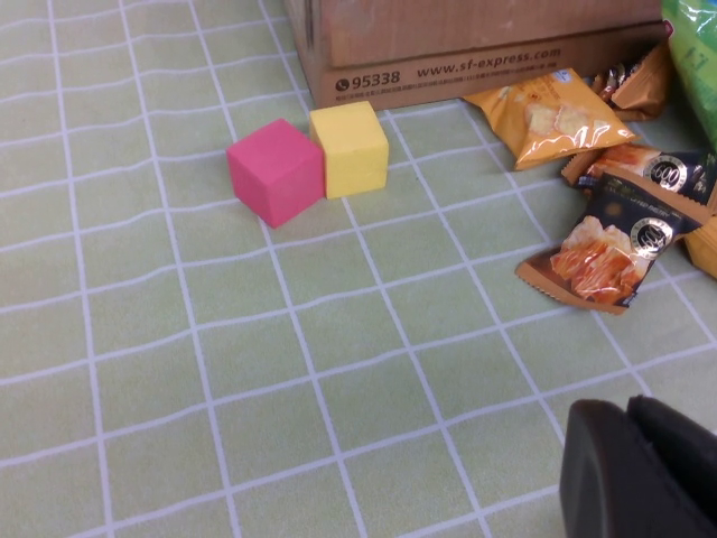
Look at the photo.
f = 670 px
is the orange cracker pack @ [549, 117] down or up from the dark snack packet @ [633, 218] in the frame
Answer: up
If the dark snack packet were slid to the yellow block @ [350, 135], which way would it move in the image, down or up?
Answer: up
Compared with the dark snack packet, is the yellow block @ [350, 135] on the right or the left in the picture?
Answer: left
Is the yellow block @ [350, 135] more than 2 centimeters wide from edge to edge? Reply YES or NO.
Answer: YES
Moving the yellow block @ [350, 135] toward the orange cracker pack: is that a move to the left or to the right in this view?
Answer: right
